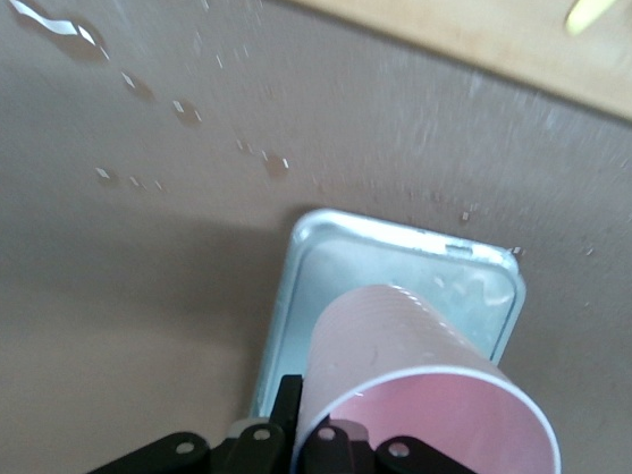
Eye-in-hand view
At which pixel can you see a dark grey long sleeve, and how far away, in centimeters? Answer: I can't tell, because I don't see any dark grey long sleeve.
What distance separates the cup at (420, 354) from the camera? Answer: approx. 11 cm
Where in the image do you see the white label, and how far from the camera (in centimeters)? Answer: There isn't a white label in this view.
